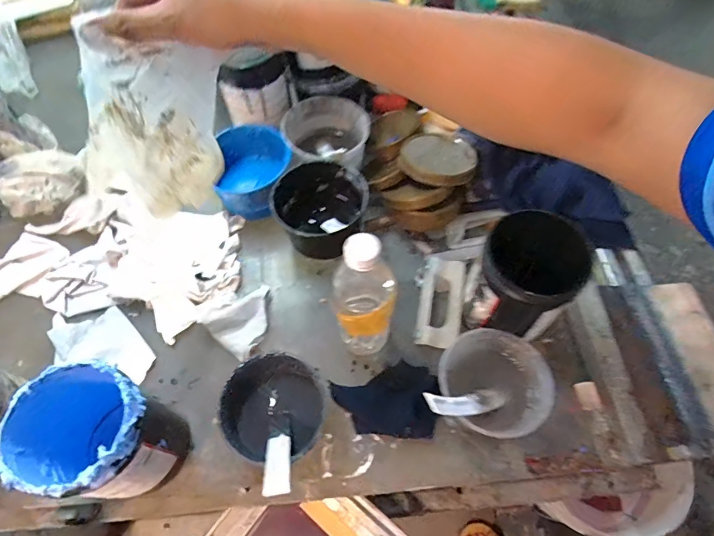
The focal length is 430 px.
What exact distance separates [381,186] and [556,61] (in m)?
0.34

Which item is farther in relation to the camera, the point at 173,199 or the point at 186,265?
the point at 186,265

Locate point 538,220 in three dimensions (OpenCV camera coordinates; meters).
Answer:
(0.191, -0.050, 0.455)

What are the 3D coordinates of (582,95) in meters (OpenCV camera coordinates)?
(0.144, -0.110, 0.275)

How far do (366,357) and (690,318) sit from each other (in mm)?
390

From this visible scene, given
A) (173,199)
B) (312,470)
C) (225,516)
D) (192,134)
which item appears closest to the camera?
(192,134)

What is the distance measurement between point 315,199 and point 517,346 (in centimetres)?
33.7

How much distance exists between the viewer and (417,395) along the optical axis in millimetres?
515

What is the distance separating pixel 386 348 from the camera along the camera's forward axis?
543mm

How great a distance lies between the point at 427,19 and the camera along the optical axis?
0.957 ft

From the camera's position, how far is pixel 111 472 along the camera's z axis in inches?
14.04

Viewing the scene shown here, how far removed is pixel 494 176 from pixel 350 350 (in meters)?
0.31

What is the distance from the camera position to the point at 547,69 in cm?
27.9

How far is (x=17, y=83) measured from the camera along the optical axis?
776 millimetres

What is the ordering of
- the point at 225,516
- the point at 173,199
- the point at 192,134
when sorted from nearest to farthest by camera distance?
the point at 192,134, the point at 173,199, the point at 225,516

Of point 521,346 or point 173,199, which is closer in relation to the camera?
point 173,199

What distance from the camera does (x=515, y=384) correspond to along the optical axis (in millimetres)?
487

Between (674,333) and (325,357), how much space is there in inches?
16.25

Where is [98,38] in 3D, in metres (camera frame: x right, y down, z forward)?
(-0.174, -0.155, 0.291)

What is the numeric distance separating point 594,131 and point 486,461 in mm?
383

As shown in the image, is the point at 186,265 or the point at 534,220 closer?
the point at 534,220

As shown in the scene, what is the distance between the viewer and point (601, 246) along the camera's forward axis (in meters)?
0.58

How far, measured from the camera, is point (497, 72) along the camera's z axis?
29.7cm
